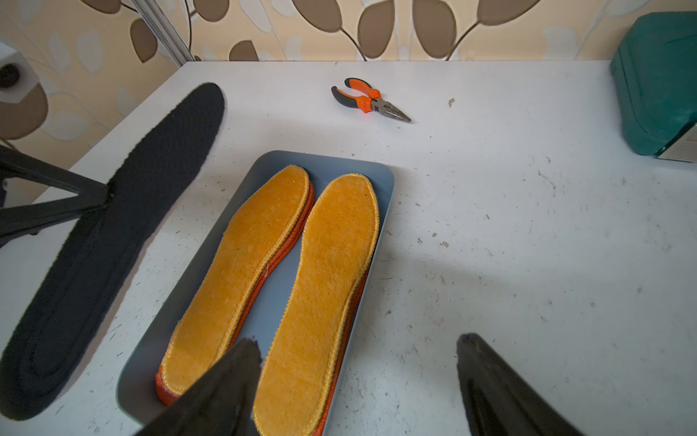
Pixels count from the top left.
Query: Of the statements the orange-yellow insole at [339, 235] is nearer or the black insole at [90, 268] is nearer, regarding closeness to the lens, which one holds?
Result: the black insole is nearer
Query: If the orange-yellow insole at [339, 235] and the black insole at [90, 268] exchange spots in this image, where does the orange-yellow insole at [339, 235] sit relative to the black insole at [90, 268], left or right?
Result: left
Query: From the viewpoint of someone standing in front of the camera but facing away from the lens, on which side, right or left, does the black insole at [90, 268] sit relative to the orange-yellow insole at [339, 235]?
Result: left
